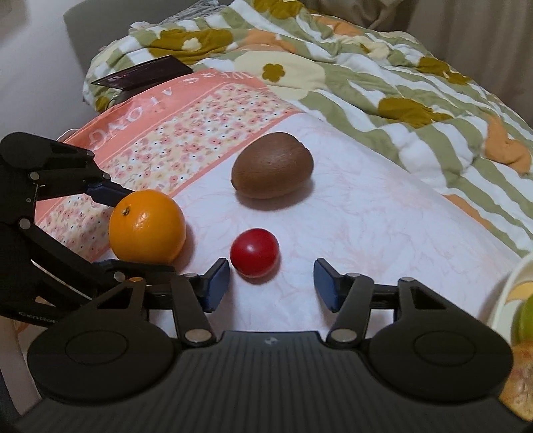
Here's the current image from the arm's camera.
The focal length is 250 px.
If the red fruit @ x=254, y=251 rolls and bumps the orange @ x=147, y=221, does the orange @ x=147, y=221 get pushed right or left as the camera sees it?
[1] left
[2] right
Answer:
[1]
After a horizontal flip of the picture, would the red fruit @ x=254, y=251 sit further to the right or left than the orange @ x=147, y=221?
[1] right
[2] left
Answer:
[2]
